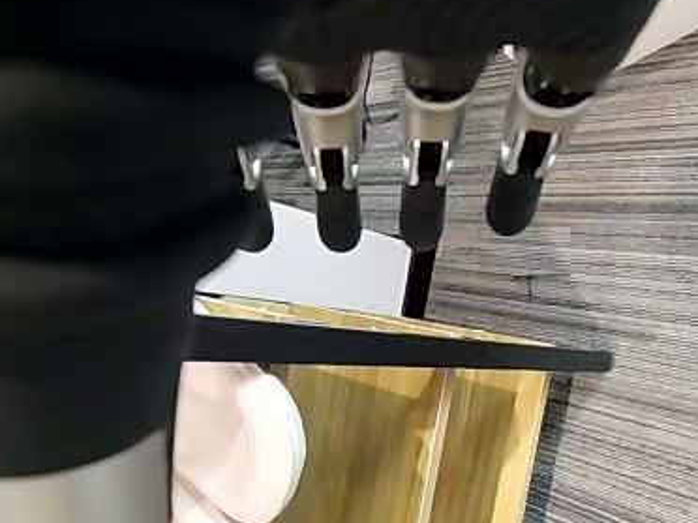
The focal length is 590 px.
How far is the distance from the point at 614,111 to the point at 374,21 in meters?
0.696

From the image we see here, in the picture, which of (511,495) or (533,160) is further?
(511,495)

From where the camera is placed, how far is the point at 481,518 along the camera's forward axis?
600 mm

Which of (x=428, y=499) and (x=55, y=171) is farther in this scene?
(x=428, y=499)

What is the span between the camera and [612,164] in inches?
26.87

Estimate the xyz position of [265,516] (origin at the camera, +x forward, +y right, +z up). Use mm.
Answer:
(290, -43, -134)

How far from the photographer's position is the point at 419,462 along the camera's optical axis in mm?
457

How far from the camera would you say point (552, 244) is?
71.1cm

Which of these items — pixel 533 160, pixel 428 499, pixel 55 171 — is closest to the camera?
pixel 55 171

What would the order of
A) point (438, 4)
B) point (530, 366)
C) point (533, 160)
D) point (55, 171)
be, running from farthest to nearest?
point (530, 366) > point (533, 160) > point (438, 4) > point (55, 171)

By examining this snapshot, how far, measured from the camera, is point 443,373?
1.509ft

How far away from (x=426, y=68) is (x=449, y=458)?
55.9 centimetres

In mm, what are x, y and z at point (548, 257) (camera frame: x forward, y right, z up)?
(711, 234, 2)

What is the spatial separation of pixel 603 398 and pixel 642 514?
0.125 metres

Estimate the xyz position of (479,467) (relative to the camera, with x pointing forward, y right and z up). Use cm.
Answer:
(60.7, 14.1, -22.0)

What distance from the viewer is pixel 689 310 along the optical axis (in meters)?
0.603

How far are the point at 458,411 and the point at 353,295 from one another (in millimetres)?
205

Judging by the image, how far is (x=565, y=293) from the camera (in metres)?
0.691

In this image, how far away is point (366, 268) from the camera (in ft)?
2.497

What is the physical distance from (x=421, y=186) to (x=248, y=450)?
0.187 m

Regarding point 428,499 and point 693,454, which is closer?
point 428,499

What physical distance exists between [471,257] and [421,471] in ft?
1.253

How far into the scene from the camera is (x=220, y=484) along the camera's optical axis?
309 millimetres
